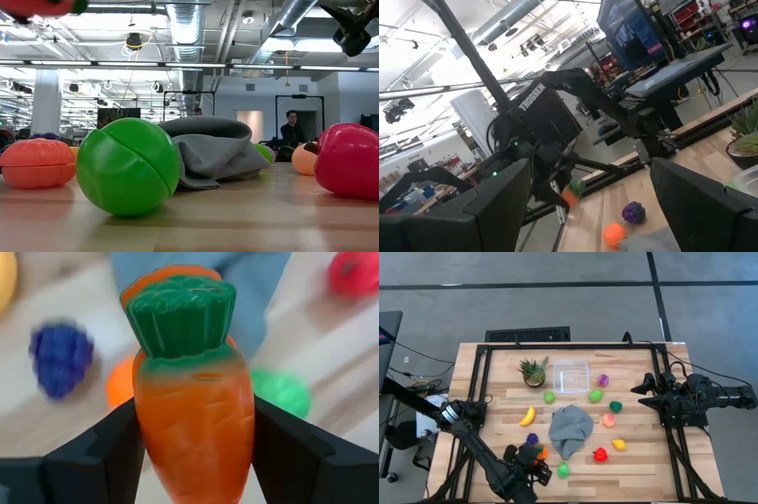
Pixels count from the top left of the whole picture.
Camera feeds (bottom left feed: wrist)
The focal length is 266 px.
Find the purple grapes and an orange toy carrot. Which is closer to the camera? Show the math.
Purple grapes: at (61, 360), depth: about 20.2 cm
Orange toy carrot: at (189, 413), depth: about 7.4 cm
Depths: 7.4 < 20.2
Answer: orange toy carrot
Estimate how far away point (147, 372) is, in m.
0.077
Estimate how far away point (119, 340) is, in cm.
25.4
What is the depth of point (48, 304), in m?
0.256
